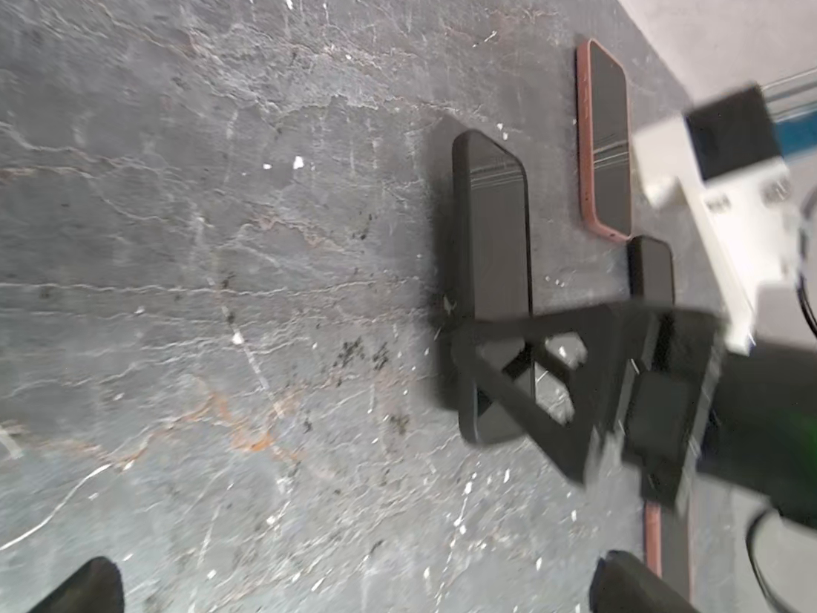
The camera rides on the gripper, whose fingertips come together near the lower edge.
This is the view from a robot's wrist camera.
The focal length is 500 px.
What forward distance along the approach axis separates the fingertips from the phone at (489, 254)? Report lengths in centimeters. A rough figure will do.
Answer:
Something like 19 cm.
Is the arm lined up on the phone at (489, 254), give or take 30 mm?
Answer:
No
